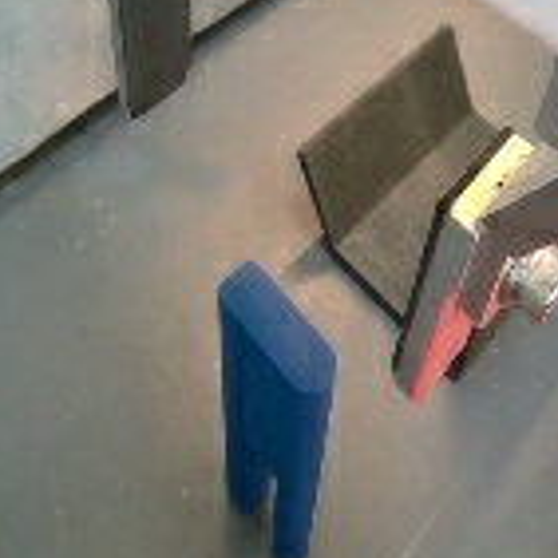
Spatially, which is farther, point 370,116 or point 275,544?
point 370,116

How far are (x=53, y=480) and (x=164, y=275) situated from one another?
0.095 meters

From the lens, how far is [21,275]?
12.11 inches

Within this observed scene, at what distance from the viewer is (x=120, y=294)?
0.305m

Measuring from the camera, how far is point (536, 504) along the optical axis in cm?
26.3

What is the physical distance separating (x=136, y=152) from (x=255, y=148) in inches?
2.68

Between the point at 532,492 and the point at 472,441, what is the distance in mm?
28

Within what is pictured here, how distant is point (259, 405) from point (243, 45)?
26.0cm

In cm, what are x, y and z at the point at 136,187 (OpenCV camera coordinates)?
(-7.9, -3.8, 34.1)

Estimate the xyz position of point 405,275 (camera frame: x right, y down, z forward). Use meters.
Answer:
(0.062, -0.001, 0.311)

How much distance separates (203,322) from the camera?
0.299m

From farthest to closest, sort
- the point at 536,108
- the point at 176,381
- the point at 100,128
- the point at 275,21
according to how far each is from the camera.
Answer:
the point at 275,21, the point at 536,108, the point at 100,128, the point at 176,381

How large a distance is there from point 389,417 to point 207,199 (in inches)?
5.21

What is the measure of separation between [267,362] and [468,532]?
0.427 ft

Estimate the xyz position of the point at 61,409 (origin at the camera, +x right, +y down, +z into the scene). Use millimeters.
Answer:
(-98, 44, 272)

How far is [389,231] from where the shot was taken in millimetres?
324

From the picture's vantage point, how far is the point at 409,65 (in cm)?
34.2

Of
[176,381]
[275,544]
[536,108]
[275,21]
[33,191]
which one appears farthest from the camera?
[275,21]

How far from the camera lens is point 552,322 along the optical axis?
310mm

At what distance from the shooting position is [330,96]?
385mm

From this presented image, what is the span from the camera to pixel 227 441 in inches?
9.03

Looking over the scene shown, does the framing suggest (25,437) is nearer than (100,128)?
Yes

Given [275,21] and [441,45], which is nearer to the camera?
[441,45]
